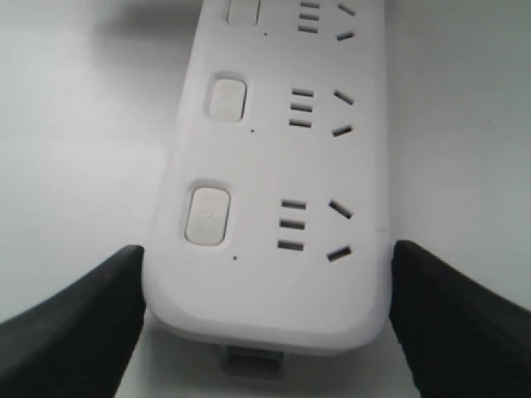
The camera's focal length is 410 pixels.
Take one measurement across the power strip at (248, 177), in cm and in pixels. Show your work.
Real size: about 6.9 cm
Endpoints: (164, 177), (387, 177)
Size in the image = 387 - 164 = 223 px
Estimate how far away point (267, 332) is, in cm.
10.5
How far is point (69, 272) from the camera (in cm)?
13.7
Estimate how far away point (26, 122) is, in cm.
15.8
